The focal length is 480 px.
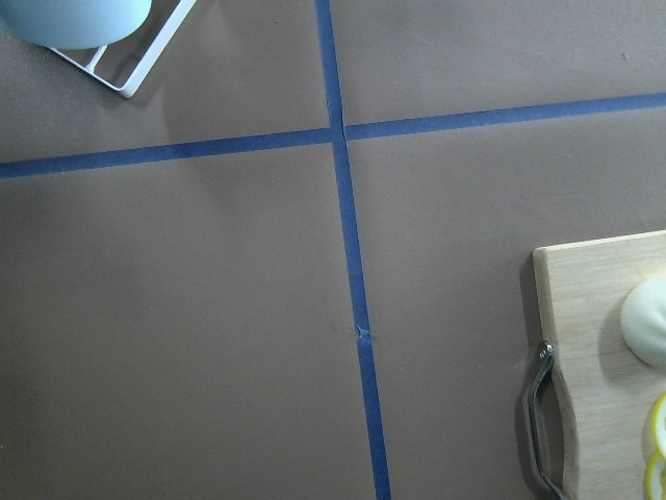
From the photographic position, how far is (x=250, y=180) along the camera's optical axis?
319mm

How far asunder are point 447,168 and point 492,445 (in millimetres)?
189

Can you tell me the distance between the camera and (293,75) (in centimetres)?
32.3

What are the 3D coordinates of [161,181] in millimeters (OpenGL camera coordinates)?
(-112, 46, -316)

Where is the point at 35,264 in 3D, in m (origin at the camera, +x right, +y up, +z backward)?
(-0.190, -0.007, -0.309)

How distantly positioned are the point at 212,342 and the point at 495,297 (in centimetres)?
19.1

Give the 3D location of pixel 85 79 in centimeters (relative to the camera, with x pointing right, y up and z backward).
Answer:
(-16.1, 11.2, -31.4)

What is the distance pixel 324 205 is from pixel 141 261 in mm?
124

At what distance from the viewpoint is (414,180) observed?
32.6 centimetres

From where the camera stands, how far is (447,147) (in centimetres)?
32.8

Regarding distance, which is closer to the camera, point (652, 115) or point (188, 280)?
point (188, 280)

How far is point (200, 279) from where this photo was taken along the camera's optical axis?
316mm

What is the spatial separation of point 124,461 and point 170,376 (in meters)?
0.06

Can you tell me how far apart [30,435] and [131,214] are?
155 millimetres

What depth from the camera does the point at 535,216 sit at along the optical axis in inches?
13.01

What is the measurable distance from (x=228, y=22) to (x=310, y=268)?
17.2cm

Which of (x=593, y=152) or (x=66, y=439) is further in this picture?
(x=593, y=152)

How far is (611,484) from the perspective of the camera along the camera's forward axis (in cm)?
31.3

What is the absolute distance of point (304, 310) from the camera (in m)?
0.32

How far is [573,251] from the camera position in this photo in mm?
315

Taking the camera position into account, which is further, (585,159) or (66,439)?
(585,159)
